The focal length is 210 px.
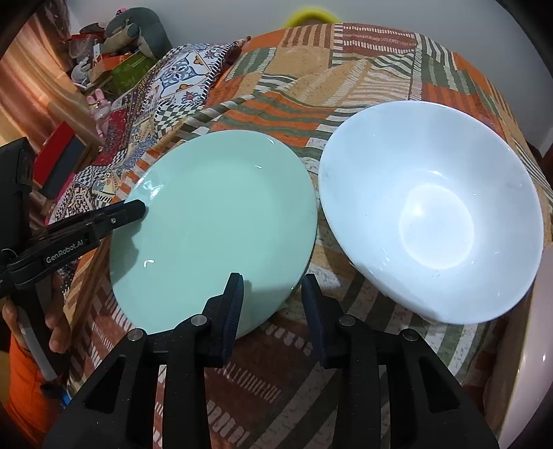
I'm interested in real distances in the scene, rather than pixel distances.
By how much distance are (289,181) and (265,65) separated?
34.1 cm

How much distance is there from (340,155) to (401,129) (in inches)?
2.20

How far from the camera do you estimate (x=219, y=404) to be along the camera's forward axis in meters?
0.09

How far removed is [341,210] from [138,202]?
17.4cm

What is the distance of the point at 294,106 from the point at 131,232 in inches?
8.52

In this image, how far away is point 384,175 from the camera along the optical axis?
121 millimetres

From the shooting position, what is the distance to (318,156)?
15.9 cm

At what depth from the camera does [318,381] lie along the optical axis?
8.9cm

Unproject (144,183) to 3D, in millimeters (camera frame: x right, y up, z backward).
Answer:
(-126, 46, -184)

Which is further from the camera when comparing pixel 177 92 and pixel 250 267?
pixel 177 92

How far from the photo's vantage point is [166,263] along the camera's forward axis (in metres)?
0.15

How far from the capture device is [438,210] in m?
0.11

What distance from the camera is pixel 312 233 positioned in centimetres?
12.3

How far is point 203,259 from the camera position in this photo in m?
0.15

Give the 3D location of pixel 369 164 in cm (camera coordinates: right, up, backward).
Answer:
(6.0, 4.0, -11.7)

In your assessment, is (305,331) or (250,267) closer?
(305,331)

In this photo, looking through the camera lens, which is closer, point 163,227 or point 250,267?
point 250,267

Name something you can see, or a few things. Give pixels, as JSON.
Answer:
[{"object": "pink plate", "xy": [532, 345]}]
